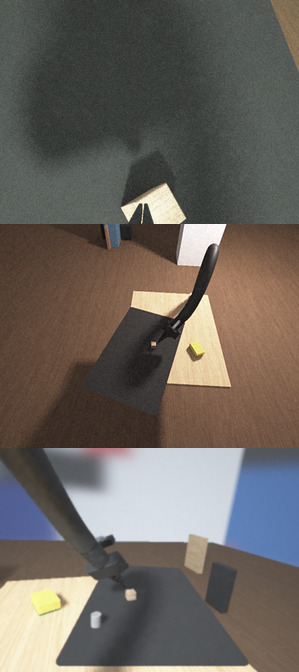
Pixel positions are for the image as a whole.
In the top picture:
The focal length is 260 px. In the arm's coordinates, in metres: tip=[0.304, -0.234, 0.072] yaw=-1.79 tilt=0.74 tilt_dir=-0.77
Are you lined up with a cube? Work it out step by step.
Cube: at (159, 208)
Where the gripper would land if lowered straight down: (122, 213)
Offset right in the picture: about 0.018 m
Offset up in the picture: about 0.001 m
Picture right, in the arm's axes = (cos(yaw), sin(yaw)) = (cos(-1.79), sin(-1.79)) = (-0.217, -0.976)
Picture up, in the arm's axes = (-sin(yaw), cos(yaw)) = (0.976, -0.217)
Move = offset right * picture right + offset up * picture up = 0.018 * (-0.217, -0.976) + 0.001 * (0.976, -0.217) = (-0.003, -0.018) m
Goal = tip + move = (0.304, -0.234) + (-0.003, -0.018) = (0.301, -0.252) m
Length of the move = sqrt((-0.003)^2 + (-0.018)^2) = 0.018 m
Lined up (within 0.02 m)? 0.018 < 0.02, so yes
